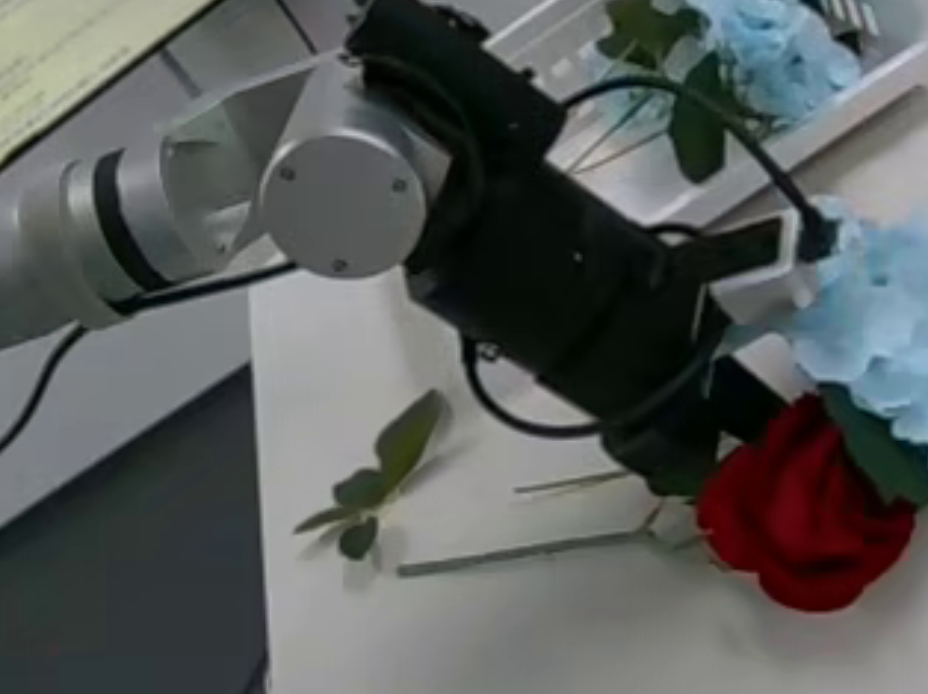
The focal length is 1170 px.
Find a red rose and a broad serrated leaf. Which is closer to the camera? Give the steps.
Red rose: at (799, 512), depth ~ 47.4 cm
Broad serrated leaf: at (415, 435), depth ~ 75.5 cm
Depths: 47.4 < 75.5
Closer to the camera: red rose
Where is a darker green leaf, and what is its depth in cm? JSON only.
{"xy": [359, 538], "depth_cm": 69.5}
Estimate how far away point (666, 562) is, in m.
0.577
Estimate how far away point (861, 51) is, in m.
0.816
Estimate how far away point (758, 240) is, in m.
0.508
